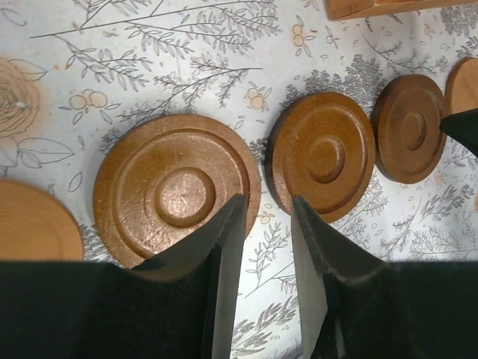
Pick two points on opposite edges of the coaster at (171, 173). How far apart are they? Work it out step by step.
Physical span ≈ 10.5 cm
Edges: (93, 207), (255, 160)
Span in pixels = √((255 − 93)² + (207 − 160)²) = 169 px
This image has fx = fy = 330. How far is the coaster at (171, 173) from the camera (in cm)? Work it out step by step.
Distance from the camera = focal length × physical span ÷ span in pixels = 330 × 10.5 ÷ 169 = 20.5 cm
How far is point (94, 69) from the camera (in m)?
0.188
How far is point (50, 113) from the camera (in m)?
0.180
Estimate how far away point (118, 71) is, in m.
0.195
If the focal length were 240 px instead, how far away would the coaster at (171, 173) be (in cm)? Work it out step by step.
Distance from the camera = focal length × physical span ÷ span in pixels = 240 × 10.5 ÷ 169 = 14.9 cm
